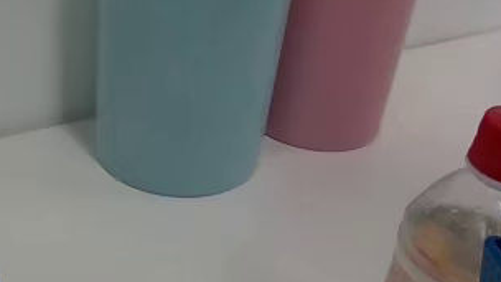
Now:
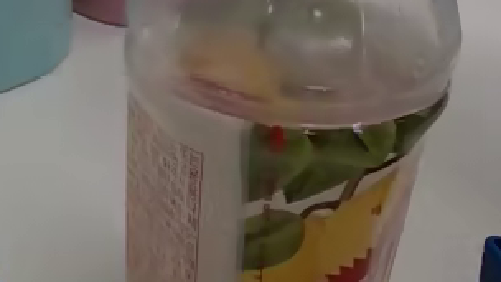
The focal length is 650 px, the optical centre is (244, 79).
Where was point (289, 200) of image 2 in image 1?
out of view
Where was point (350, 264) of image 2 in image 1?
out of view
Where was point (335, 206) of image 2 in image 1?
out of view
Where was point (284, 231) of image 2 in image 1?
out of view
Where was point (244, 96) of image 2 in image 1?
out of view
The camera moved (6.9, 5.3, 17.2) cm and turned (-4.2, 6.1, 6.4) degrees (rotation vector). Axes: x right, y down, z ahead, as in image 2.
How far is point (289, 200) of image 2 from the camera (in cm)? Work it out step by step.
Match in image 1: out of view, so can't triangulate
Depth ≈ 11.7 cm
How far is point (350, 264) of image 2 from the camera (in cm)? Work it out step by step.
Match in image 1: out of view, so can't triangulate
Depth ≈ 12.9 cm
